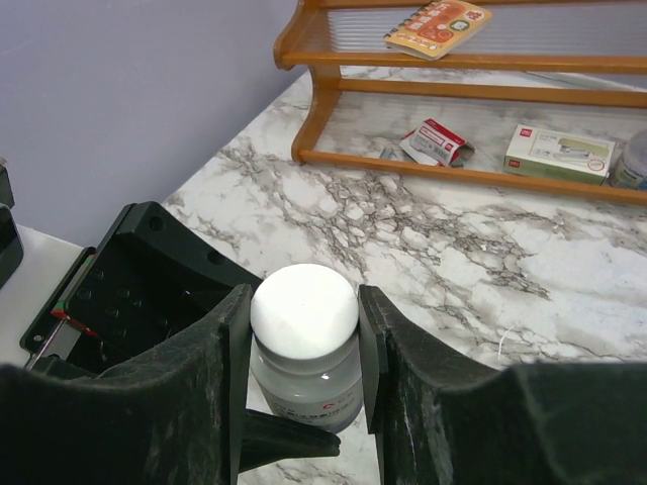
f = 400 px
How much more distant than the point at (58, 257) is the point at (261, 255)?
0.378m

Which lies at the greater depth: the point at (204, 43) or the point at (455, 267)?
the point at (204, 43)

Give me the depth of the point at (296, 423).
0.167m

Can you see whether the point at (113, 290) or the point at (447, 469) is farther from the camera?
the point at (113, 290)

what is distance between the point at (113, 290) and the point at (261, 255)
0.372m

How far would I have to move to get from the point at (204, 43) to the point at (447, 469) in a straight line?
0.697m

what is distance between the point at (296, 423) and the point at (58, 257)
0.124m

